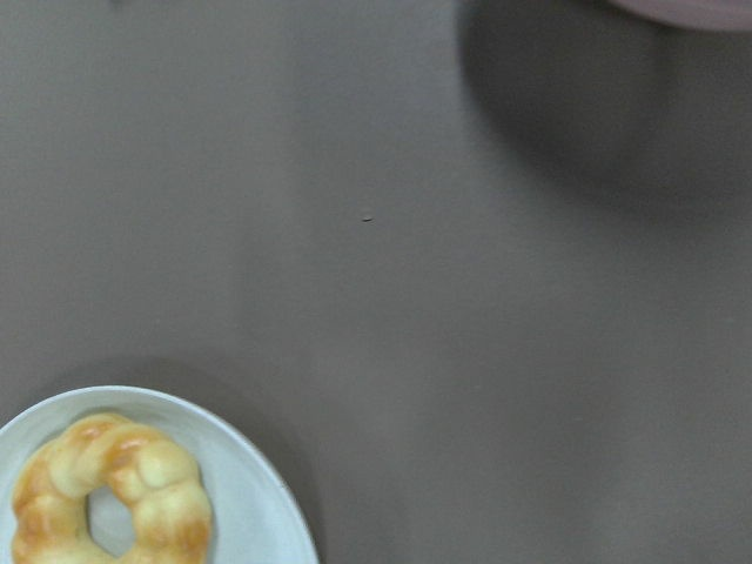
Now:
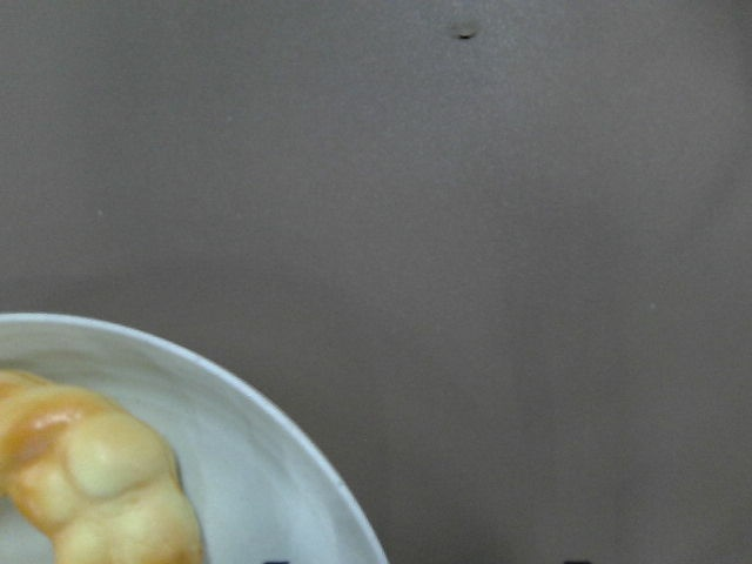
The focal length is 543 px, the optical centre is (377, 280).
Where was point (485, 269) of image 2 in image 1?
[355, 363]
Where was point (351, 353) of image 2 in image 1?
[279, 409]
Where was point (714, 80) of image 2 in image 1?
[488, 256]
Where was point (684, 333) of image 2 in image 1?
[468, 406]
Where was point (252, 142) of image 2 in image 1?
[226, 285]
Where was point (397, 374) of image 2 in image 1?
[305, 422]
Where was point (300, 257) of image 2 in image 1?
[252, 353]
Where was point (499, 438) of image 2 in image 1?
[361, 463]
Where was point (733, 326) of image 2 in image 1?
[497, 403]
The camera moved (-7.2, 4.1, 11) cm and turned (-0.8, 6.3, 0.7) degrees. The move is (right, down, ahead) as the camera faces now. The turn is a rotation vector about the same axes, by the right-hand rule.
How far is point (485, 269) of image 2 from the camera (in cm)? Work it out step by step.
In image 1: (355, 363)
Lens distortion: small
Corrected for the turn = (355, 363) rotated by (0.8, -6.3, -0.7) degrees = (296, 357)
Shift in x = 296 − 485 = -189 px
Pixels from centre = 296 − 377 = -81 px
Depth = (focal length × move right − pixels from centre × move ahead) ÷ shift = (543 × (-7.2) − (-81) × 11) ÷ (-189) = (-3909.6 − (-891)) ÷ (-189) = -3018.6 ÷ (-189) = 16.0 cm
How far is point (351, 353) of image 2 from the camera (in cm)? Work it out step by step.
In image 1: (279, 409)
Lens distortion: small
Corrected for the turn = (279, 409) rotated by (0.8, -6.3, -0.7) degrees = (218, 406)
Shift in x = 218 − 351 = -133 px
Pixels from centre = 218 − 377 = -159 px
Depth = (focal length × move right − pixels from centre × move ahead) ÷ shift = (543 × (-7.2) − (-159) × 11) ÷ (-133) = (-3909.6 − (-1749)) ÷ (-133) = -2160.6 ÷ (-133) = 16.2 cm
